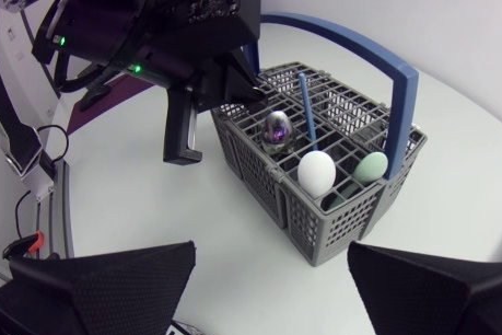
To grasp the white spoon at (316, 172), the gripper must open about 3 cm.
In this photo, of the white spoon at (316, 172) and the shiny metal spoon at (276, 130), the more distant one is the shiny metal spoon.
